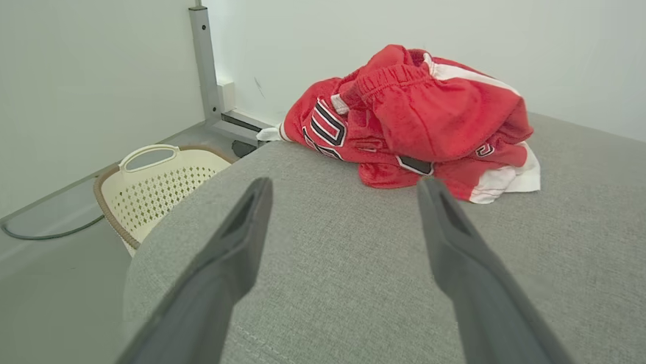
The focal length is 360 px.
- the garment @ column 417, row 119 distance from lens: 271 mm
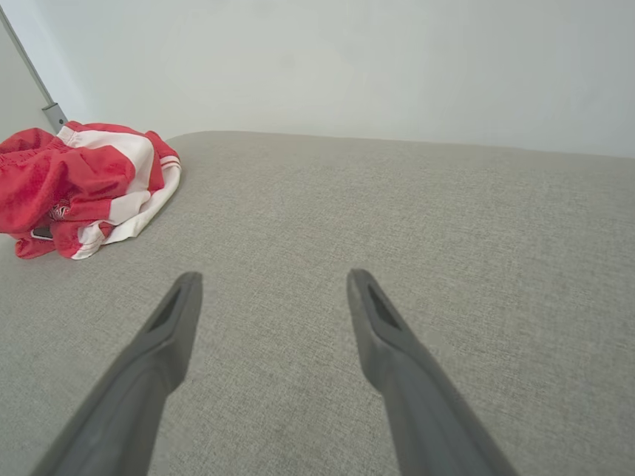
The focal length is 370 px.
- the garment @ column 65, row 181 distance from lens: 318 mm
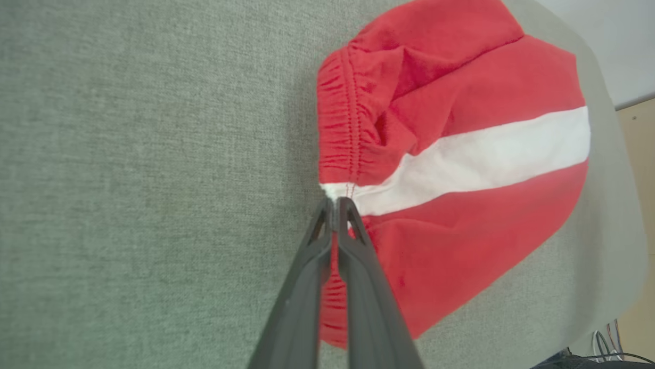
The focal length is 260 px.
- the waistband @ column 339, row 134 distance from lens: 114 mm
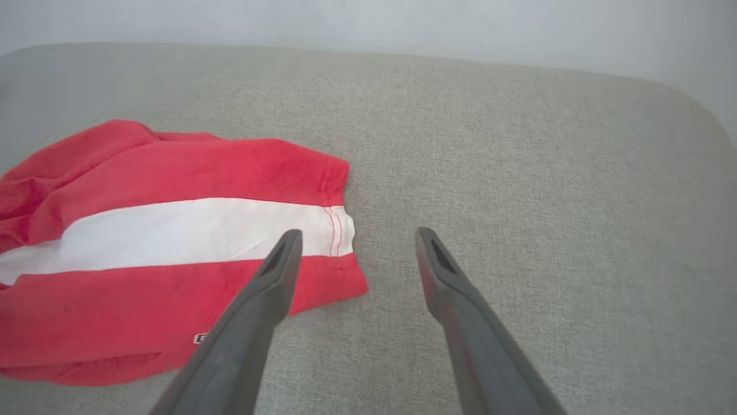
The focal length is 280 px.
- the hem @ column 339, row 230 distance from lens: 193 mm
